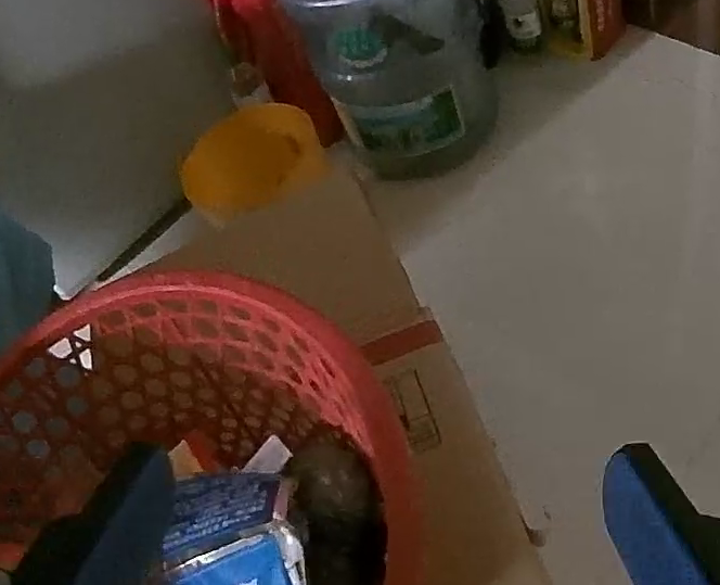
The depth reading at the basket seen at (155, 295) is 28.8 cm.
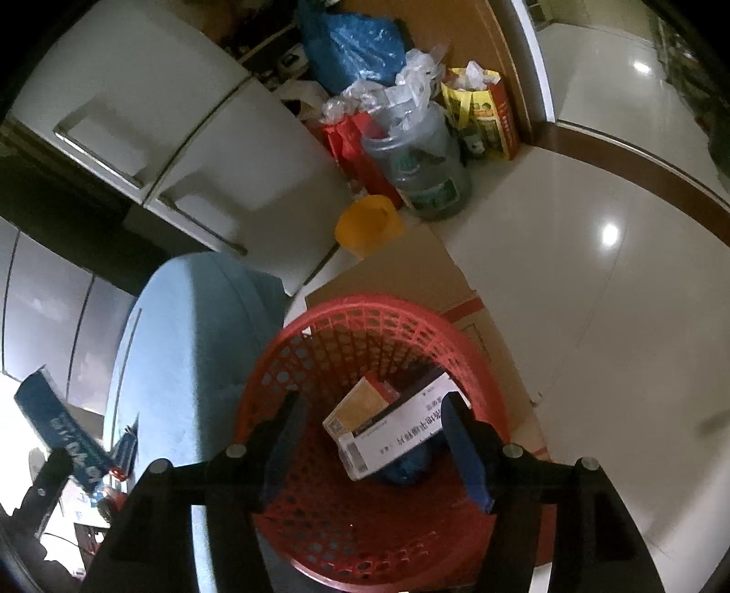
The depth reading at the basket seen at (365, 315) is 23.1 cm.
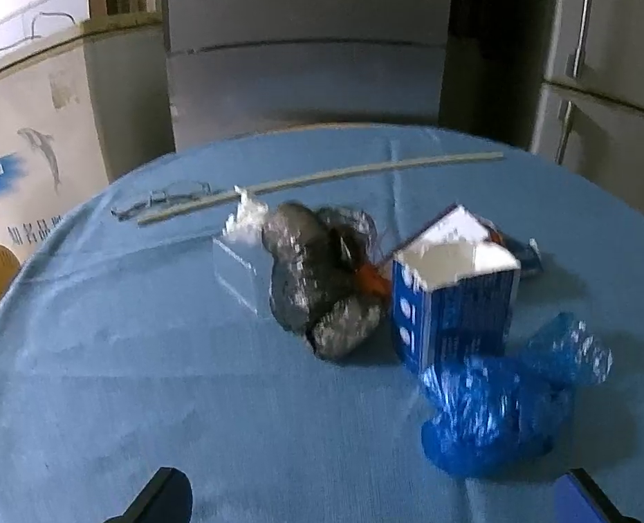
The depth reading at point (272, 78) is 82.0 cm.
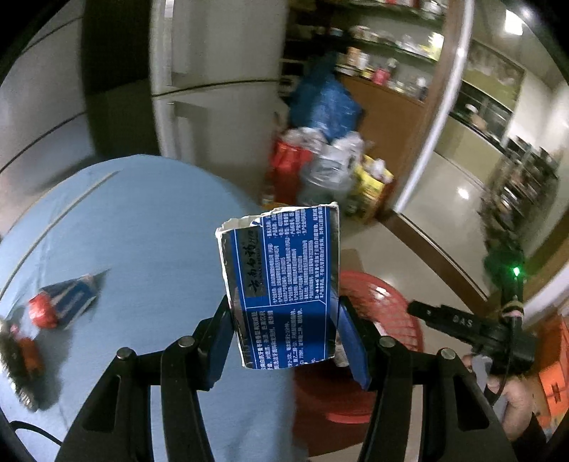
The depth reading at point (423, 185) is 182.6 cm.
